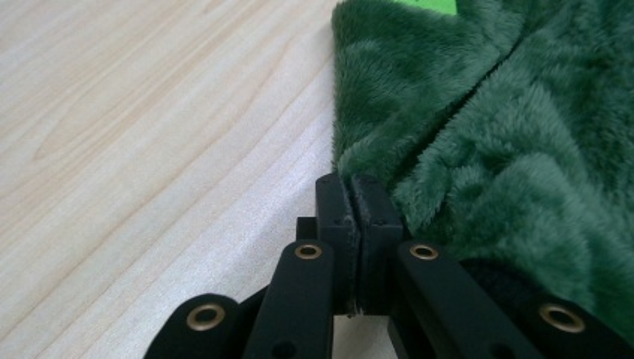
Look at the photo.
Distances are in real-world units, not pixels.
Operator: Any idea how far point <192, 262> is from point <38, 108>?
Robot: approx. 10.4cm
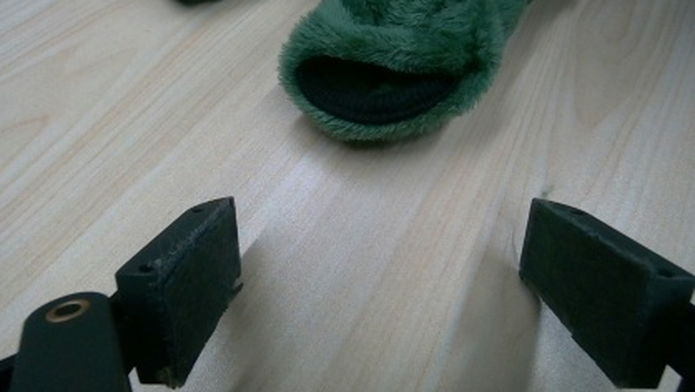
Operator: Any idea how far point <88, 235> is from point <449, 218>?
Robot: approx. 11.0cm
